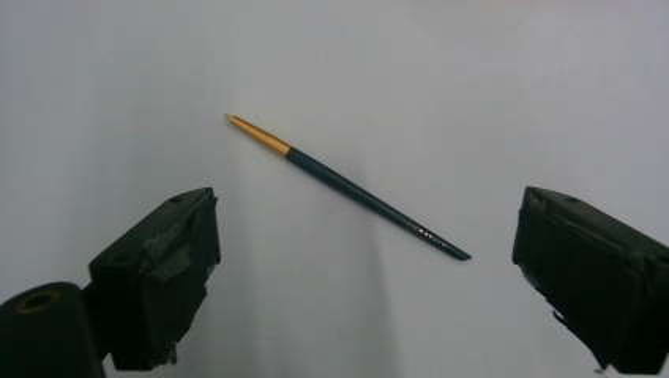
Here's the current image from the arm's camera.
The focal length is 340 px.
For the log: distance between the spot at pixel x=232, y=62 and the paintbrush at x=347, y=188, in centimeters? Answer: 9.9 centimeters.
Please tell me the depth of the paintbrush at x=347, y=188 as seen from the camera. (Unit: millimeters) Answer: 178 millimeters.
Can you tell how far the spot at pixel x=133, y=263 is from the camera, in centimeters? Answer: 6.3 centimeters.
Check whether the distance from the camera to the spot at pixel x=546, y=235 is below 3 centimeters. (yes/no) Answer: No.
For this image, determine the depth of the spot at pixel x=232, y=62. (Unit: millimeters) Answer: 196 millimeters.
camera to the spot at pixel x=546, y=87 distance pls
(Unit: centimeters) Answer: 21.5 centimeters.
